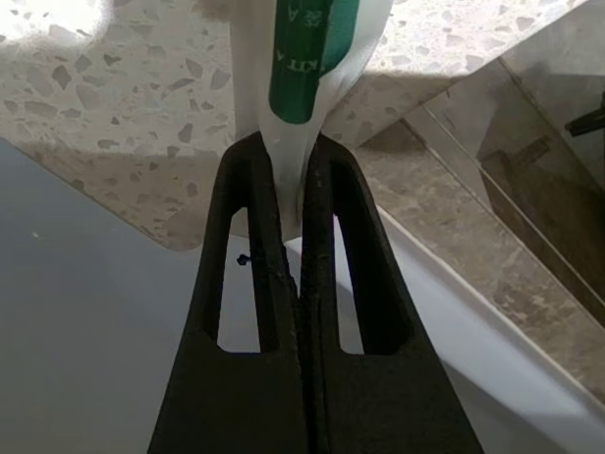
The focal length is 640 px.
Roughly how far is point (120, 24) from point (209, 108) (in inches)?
0.90

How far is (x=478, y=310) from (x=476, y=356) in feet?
0.212

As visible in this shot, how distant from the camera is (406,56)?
0.114m

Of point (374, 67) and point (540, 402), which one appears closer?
point (374, 67)

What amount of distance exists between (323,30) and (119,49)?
3.8 cm

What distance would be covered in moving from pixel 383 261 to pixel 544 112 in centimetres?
119.1

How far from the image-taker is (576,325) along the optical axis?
61.4 cm

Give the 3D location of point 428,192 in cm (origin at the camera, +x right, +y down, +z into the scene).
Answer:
(9.4, -2.7, 50.1)

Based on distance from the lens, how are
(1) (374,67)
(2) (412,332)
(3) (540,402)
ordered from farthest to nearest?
(3) (540,402) → (1) (374,67) → (2) (412,332)

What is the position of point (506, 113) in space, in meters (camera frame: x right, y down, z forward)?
(0.356, -0.202, 1.164)

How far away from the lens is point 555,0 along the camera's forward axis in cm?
10.9

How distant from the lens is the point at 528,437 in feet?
2.392

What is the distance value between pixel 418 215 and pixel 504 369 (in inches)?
8.26

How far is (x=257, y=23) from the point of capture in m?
0.098

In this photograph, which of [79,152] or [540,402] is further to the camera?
[540,402]

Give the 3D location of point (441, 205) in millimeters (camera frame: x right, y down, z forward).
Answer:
(106, -17, 511)

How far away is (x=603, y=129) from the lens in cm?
120.2

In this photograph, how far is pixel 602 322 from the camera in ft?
2.029

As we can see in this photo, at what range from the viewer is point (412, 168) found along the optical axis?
48.6 cm

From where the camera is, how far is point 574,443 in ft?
2.407

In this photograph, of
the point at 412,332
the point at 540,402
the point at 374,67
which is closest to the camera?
the point at 412,332

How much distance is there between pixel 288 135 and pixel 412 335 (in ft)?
0.131
